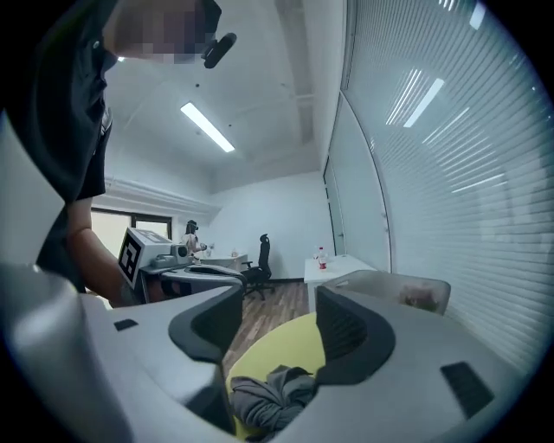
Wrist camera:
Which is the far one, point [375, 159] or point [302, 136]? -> Point [302, 136]
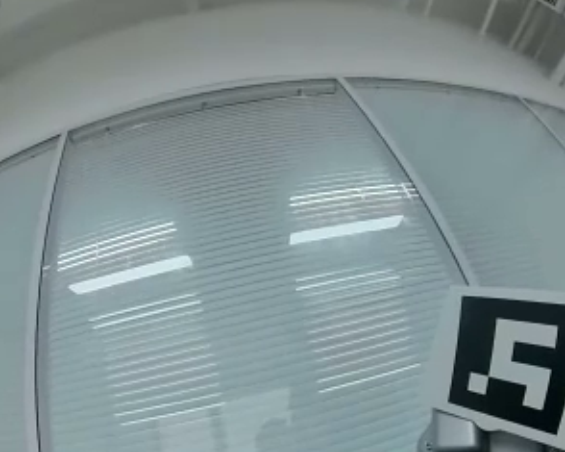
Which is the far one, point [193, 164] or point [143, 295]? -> Point [193, 164]
